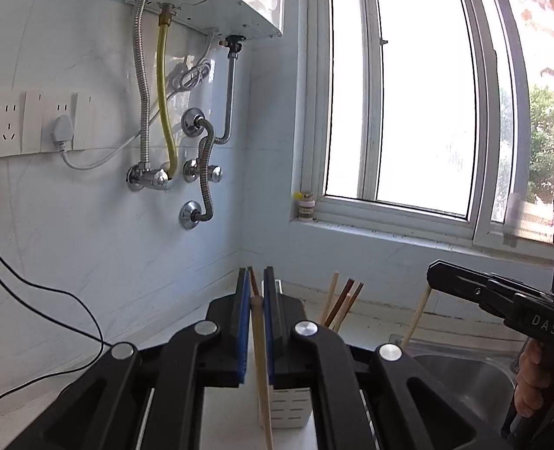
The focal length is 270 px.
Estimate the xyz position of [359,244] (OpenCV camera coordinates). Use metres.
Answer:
(0.209, 0.051, 0.650)

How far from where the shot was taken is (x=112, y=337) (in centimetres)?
42.2

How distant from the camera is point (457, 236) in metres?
0.584

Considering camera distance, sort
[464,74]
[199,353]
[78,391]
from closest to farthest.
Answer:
[78,391] < [199,353] < [464,74]

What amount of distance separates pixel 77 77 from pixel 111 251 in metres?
0.302

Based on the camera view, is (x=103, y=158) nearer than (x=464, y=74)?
Yes

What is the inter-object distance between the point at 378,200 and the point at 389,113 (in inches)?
9.86

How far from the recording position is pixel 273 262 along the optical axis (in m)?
0.773

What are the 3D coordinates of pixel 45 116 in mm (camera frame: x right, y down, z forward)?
(-318, -146, 238)

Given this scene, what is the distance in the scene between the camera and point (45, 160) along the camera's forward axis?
262mm

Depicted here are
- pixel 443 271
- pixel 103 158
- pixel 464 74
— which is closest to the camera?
pixel 443 271

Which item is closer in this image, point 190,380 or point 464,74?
point 190,380

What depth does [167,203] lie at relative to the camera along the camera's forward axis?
0.512m

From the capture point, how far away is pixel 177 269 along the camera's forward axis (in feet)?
1.880

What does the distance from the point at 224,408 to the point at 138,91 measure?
0.562 meters

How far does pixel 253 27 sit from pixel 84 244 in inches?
20.79

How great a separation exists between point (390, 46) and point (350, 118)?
26.6cm

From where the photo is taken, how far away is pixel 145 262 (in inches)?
19.11

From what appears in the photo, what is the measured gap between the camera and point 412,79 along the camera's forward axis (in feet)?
1.955

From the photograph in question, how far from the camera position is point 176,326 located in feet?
1.831

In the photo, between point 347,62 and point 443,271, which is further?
point 347,62

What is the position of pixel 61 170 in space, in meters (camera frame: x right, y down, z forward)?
(-0.316, -0.078, 0.291)

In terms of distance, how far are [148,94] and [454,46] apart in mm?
795
